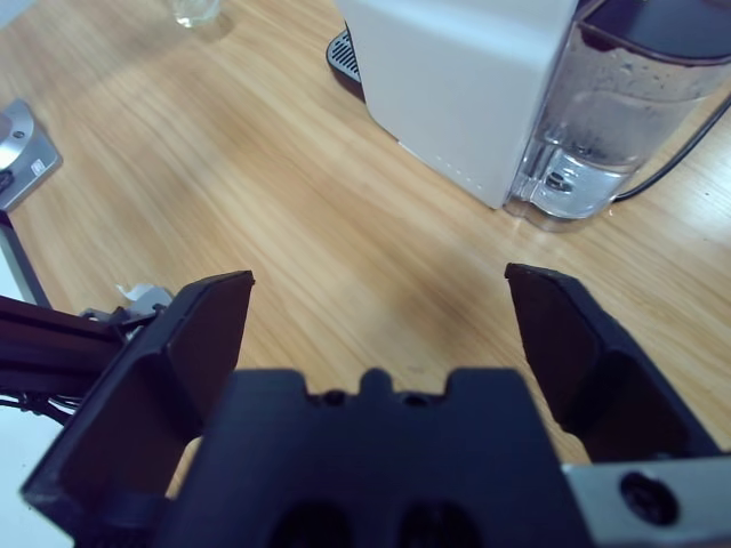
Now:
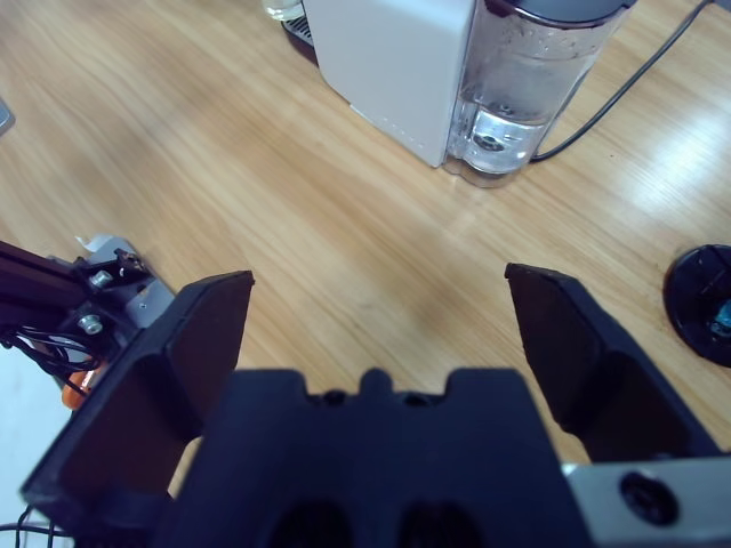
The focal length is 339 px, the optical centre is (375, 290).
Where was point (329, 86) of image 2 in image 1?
[376, 122]
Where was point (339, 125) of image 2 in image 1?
[387, 163]
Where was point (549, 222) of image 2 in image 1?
[637, 273]
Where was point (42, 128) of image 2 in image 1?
[89, 171]
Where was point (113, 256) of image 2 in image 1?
[151, 311]
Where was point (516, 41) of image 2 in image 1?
[621, 79]
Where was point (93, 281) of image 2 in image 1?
[128, 336]
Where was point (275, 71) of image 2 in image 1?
[320, 108]
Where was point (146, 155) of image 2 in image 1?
[189, 200]
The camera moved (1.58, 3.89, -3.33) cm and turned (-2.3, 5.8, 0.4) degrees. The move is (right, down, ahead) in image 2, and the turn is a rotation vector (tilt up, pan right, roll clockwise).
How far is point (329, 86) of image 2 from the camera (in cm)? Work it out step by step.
In image 1: (376, 122)
Lens distortion: small
Without the rotation = (376, 122) rotated by (2.3, -5.8, -0.4) degrees = (340, 104)
Shift in y = 104 - 86 = 18 px
Pixels from centre = 104 - 290 = -186 px
Depth = (focal length * move down - pixels from centre * move ahead) / shift = (339 * 3.89 - (-186) * (-3.33)) / 18 = (1318.71 - 619.38) / 18 = 699.33 / 18 = 38.9 cm
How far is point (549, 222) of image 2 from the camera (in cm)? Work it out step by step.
In image 1: (637, 273)
Lens distortion: small
Without the rotation = (637, 273) rotated by (2.3, -5.8, -0.4) degrees = (586, 259)
Shift in x = 586 - 549 = 37 px
Pixels from centre = 586 - 375 = 211 px
Depth = (focal length * move right - pixels from centre * move ahead) / shift = (339 * 1.58 - 211 * (-3.33)) / 37 = (535.62 - (-702.63)) / 37 = 1238.25 / 37 = 33.5 cm
